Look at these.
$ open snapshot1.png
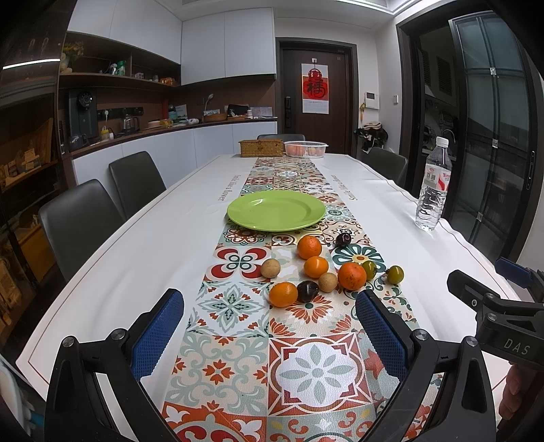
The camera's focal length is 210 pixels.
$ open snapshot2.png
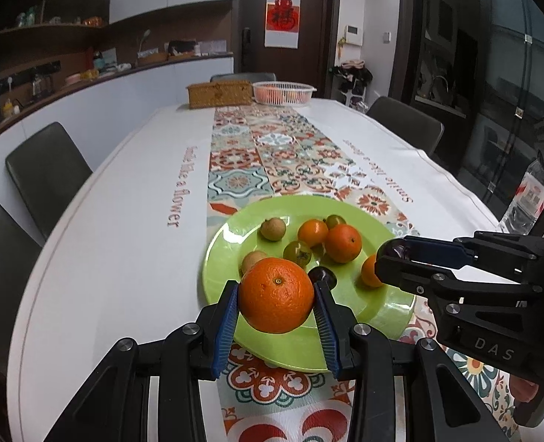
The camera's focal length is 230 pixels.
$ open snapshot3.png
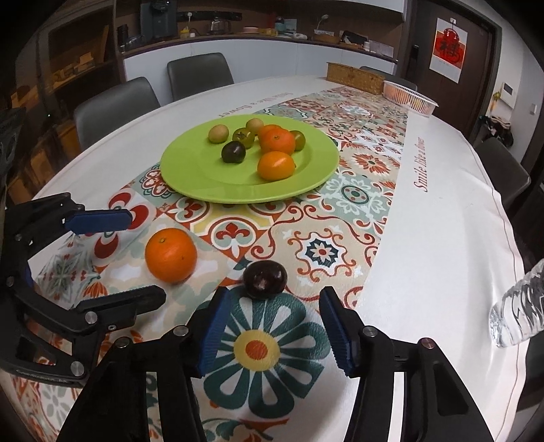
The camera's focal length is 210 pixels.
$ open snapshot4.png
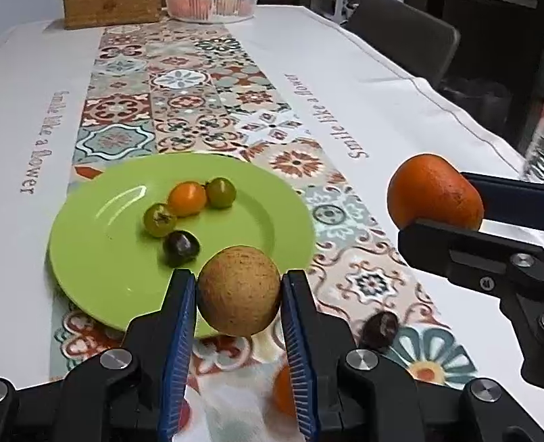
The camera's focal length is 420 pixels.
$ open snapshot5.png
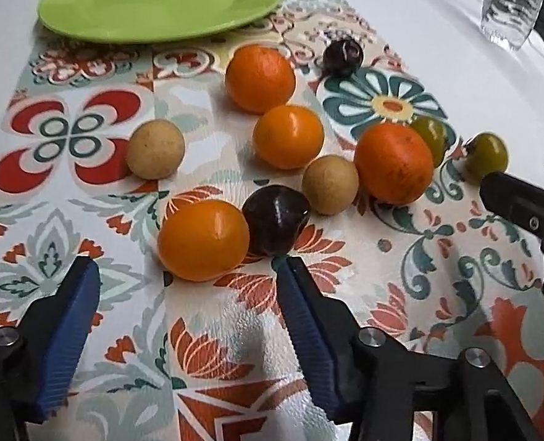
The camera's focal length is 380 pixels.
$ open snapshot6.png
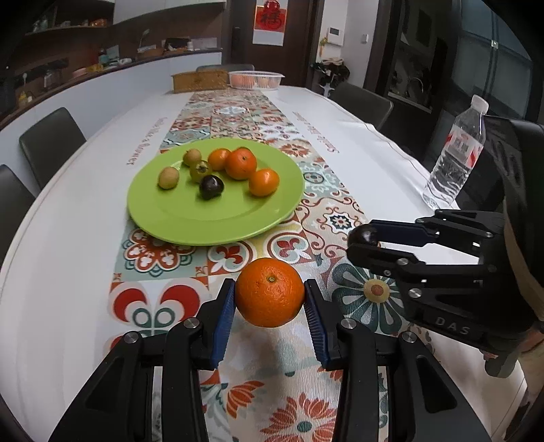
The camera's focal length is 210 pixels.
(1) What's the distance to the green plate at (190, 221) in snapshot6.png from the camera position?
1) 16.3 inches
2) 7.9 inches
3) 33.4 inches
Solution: 2
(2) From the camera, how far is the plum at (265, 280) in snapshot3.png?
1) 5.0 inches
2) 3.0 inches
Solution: 1
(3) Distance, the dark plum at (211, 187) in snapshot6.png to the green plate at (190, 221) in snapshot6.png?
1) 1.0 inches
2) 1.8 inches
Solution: 2
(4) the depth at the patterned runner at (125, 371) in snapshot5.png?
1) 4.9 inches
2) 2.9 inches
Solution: 1
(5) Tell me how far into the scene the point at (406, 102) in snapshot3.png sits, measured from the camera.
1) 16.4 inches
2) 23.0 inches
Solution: 2
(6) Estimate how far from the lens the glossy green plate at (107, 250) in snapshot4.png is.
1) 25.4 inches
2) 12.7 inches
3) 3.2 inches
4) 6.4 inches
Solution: 2
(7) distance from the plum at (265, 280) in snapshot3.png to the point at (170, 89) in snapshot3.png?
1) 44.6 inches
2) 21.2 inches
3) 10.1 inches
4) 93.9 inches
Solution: 1
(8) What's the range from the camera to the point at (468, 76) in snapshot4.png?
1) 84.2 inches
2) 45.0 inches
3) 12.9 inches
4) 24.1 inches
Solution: 1
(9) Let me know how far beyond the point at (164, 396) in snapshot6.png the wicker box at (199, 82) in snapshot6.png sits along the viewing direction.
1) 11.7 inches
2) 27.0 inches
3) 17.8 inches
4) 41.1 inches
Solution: 2
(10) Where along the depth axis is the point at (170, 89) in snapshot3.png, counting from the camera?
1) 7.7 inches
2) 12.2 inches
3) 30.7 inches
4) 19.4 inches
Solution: 3
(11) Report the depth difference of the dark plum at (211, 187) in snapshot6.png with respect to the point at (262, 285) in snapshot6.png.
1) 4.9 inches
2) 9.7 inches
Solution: 1
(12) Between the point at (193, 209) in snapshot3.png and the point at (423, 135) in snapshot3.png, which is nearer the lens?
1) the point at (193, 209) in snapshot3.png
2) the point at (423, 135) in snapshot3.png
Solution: 1
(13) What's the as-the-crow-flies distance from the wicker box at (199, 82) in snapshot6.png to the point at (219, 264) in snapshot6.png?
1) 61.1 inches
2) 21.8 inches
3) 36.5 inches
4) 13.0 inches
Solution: 3
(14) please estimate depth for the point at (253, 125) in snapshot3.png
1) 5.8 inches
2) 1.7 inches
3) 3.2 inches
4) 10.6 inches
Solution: 4
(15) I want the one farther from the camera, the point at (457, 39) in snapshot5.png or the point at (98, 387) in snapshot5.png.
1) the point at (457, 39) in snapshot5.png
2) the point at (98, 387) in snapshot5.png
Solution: 1
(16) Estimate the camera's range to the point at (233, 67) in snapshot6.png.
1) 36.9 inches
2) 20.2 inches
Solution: 1
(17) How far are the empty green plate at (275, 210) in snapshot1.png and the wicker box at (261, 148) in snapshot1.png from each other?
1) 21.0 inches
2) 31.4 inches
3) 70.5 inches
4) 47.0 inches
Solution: 2
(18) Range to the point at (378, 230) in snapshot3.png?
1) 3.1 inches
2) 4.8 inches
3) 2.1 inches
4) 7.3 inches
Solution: 4
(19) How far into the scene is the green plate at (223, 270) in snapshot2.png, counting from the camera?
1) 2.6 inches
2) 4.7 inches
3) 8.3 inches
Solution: 3
